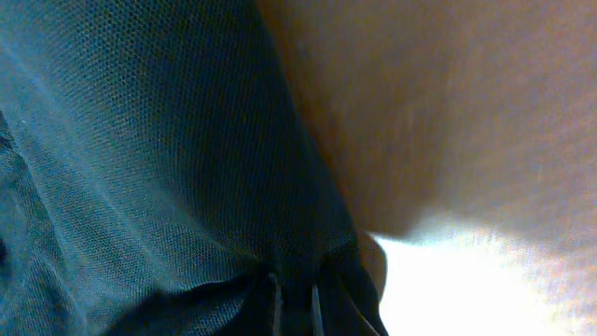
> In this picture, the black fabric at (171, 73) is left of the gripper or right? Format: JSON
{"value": "left"}
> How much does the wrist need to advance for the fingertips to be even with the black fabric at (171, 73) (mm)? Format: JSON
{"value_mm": 6}
